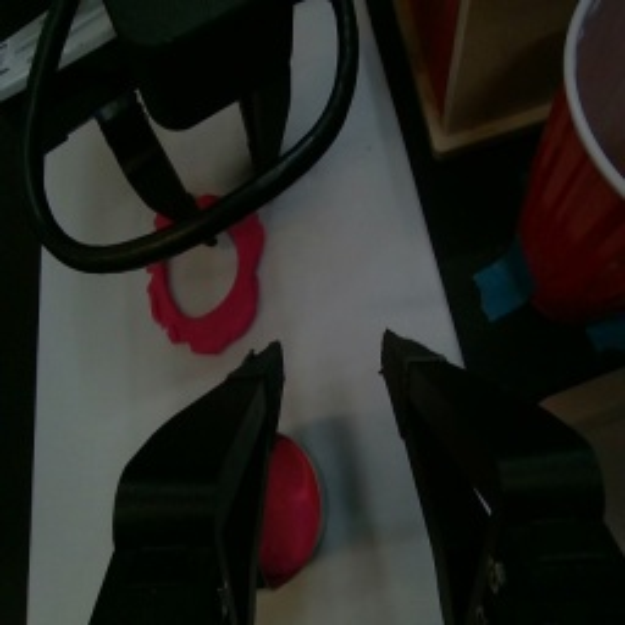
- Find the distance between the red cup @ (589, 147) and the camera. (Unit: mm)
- 122 mm
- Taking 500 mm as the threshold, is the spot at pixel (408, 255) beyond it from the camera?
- no
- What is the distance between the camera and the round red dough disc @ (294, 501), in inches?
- 8 in
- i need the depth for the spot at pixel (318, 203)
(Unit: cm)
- 26 cm
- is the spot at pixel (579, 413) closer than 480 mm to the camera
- yes
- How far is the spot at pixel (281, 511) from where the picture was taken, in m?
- 0.19 m
